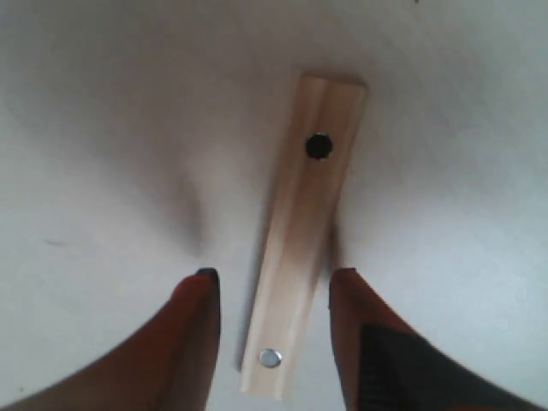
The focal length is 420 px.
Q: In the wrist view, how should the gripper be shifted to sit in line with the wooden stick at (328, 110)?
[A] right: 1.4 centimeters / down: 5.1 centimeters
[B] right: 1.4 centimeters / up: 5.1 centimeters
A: B
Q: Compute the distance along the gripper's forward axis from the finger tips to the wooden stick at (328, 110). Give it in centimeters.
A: 1.5 centimeters
